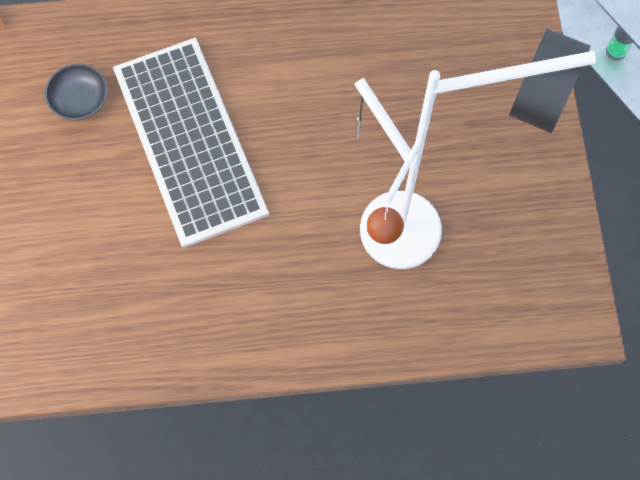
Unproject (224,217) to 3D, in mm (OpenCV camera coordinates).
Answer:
(-133, -31, 1467)

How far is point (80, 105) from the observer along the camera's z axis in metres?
1.537

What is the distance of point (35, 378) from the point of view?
141.0cm

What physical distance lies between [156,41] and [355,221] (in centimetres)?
41.2

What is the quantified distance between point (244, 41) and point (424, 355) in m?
0.544

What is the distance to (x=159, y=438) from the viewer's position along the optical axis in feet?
7.397

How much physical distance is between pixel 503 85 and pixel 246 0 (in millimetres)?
410

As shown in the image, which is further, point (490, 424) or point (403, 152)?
point (490, 424)

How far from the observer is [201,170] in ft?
4.898

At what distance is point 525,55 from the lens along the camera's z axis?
1.568m

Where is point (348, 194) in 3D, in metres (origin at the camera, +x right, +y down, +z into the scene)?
(0.041, -0.065, 1.496)

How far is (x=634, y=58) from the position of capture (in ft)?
8.338

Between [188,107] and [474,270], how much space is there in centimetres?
47.3

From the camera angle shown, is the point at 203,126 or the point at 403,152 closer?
the point at 403,152

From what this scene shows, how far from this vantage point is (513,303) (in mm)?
1444

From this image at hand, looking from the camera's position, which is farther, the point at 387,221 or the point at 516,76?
the point at 387,221

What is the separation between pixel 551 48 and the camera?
105.4 centimetres
